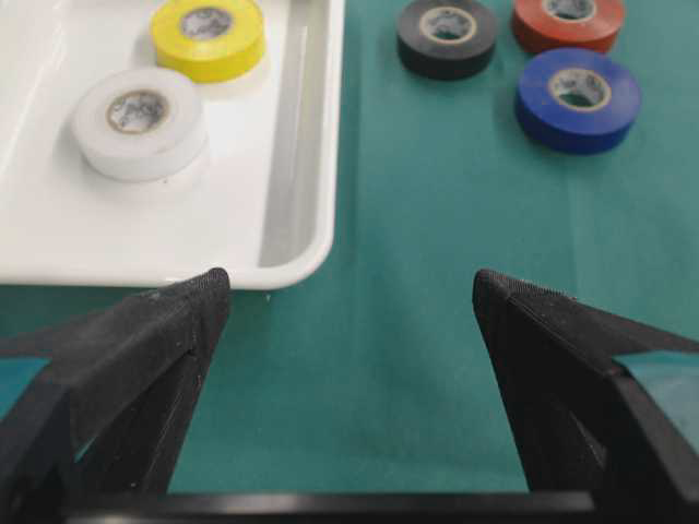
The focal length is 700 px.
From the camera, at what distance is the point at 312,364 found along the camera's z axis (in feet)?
1.146

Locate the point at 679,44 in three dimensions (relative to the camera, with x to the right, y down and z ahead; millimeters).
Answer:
(236, -147, 477)

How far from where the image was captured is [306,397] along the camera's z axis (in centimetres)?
34.0

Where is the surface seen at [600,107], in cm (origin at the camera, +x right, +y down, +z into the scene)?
(15.8, -9.0, 41.8)

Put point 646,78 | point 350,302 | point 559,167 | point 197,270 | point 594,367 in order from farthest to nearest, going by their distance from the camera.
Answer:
1. point 646,78
2. point 559,167
3. point 350,302
4. point 197,270
5. point 594,367

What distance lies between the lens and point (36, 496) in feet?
0.282

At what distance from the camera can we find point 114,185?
0.410 metres

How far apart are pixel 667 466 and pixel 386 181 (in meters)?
0.332

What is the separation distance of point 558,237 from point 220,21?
25.8 cm

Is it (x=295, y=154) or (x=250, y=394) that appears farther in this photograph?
(x=295, y=154)

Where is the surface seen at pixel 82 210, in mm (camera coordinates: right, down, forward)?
(-148, -27, 401)

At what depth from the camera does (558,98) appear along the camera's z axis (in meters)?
0.425

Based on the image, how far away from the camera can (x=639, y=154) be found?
1.386ft

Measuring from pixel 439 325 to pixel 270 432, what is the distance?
0.102 metres

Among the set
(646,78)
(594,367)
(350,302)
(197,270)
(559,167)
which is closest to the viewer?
(594,367)

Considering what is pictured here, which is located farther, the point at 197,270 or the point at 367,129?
the point at 367,129

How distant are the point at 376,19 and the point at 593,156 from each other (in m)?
0.182

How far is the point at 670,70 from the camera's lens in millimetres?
463

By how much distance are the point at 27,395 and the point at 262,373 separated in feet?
0.849

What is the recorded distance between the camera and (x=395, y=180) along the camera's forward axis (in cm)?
41.3

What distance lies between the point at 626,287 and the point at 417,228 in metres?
0.116

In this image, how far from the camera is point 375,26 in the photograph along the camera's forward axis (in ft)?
1.601

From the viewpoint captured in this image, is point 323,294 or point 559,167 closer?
point 323,294
